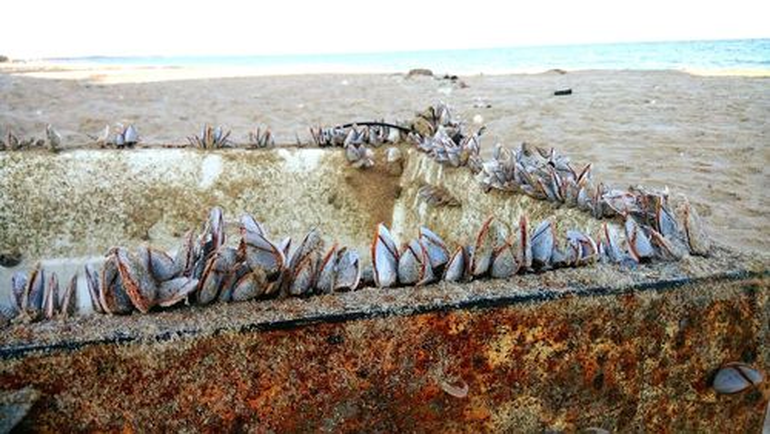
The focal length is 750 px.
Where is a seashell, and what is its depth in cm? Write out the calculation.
Pixel: (384, 257)
Edge pixels: (381, 223), (385, 287)
Apparent size = √((385 - 381)² + (287 - 223)²) = 64 px
Actual size ≈ 3.8 cm
Depth = focal length · actual size / apparent size = 750 · 3.8 / 64 = 44.5 cm
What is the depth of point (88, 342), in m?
0.38
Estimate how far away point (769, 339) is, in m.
0.46
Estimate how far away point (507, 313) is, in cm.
42.3
